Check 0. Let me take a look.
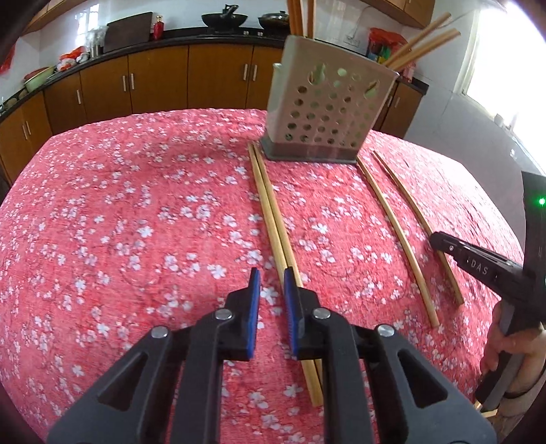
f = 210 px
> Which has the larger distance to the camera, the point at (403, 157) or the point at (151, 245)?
point at (403, 157)
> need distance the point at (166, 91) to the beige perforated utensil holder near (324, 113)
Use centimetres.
126.5
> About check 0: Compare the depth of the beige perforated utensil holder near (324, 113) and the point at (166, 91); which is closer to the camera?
beige perforated utensil holder near (324, 113)
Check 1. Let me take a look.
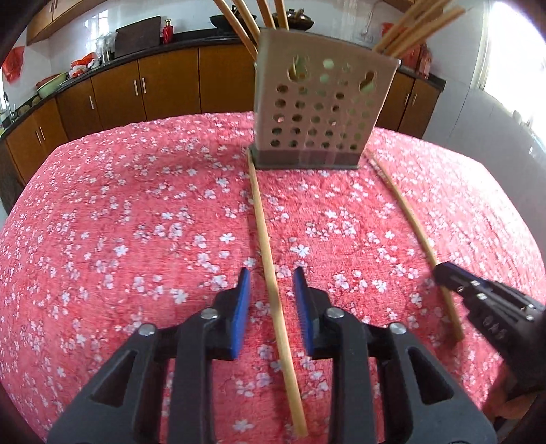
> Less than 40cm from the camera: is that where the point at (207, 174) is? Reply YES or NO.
YES.
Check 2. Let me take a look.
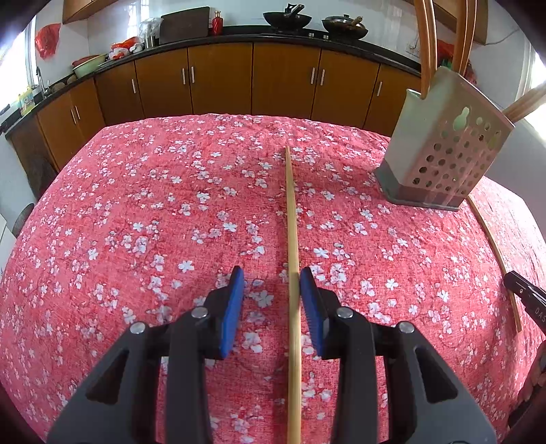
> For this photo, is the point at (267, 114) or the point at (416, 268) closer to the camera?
point at (416, 268)
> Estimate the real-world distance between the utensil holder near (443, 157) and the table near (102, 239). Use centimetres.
31.6
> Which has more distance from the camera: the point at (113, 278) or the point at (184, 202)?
point at (184, 202)
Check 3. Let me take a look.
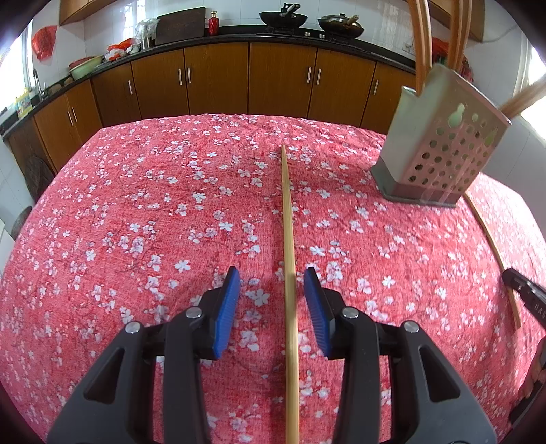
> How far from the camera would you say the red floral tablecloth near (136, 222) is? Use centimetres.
15.1
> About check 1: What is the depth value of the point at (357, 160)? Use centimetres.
23.4
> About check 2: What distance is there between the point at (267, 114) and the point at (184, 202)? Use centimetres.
124.5
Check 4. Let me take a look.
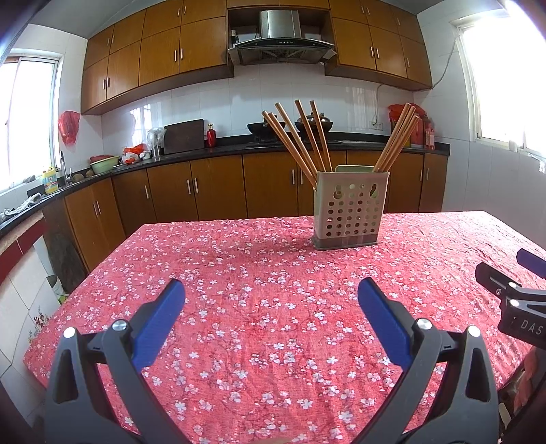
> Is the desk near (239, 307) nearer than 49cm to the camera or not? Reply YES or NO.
YES.
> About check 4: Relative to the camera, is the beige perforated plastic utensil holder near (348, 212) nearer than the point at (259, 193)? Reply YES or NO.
YES.
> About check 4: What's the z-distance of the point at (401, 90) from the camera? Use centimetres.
170.6
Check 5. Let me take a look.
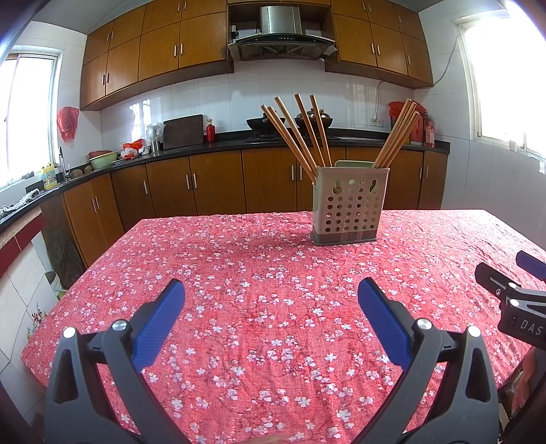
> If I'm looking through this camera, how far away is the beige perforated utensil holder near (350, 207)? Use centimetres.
35.1
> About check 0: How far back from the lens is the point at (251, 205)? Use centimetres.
18.7
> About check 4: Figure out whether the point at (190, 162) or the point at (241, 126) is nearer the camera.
point at (190, 162)
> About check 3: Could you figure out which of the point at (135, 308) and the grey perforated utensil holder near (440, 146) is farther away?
grey perforated utensil holder near (440, 146)
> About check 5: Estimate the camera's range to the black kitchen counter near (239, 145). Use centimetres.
138.2
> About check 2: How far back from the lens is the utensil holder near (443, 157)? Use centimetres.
14.0
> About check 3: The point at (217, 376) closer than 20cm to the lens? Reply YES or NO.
YES.
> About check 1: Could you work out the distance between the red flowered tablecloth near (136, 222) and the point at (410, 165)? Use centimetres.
37.7
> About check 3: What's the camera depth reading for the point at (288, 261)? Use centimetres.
13.8
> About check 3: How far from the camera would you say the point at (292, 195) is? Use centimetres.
18.4
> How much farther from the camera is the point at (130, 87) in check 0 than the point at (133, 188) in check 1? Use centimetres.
67.9
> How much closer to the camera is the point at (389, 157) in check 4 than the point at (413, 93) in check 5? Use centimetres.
139.4
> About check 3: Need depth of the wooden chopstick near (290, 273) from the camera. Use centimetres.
13.2
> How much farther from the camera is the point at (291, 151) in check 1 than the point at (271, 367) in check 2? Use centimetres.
11.3
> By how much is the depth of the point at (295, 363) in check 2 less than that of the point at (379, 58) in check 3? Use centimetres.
76.0
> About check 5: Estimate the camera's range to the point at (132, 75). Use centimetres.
120.6
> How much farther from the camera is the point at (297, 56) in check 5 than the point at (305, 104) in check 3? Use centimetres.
34.8
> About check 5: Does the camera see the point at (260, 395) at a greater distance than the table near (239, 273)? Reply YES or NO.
NO.
